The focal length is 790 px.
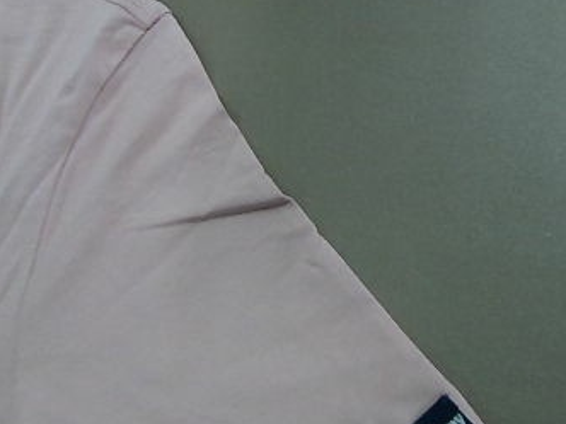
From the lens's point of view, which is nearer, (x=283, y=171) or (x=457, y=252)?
(x=457, y=252)

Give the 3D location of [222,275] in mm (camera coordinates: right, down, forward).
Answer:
(-23, 24, 308)

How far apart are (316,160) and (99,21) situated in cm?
12.0

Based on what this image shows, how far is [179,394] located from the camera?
0.30 m

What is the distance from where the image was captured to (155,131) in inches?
13.05

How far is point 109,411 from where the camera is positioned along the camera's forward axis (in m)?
0.30

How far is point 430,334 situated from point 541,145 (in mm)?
84

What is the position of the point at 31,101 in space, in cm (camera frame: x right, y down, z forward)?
(-10.6, -4.8, 34.9)

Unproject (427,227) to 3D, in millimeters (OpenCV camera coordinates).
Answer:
(54, 6, 295)

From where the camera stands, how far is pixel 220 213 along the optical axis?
0.32 m

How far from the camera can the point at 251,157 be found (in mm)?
319

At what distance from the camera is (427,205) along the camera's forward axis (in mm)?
297

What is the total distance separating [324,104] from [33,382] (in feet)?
0.50

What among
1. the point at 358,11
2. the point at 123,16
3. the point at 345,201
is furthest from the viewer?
the point at 123,16

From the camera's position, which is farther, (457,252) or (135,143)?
(135,143)

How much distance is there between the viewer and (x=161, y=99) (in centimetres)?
33.5

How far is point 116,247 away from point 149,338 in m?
0.04

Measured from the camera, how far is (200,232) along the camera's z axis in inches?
12.41

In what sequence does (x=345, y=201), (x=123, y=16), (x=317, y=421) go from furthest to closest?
1. (x=123, y=16)
2. (x=345, y=201)
3. (x=317, y=421)

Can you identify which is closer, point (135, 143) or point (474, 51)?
point (474, 51)

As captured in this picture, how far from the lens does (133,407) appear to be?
0.30 metres

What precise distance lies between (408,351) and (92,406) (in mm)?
117

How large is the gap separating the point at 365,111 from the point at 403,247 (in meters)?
0.06
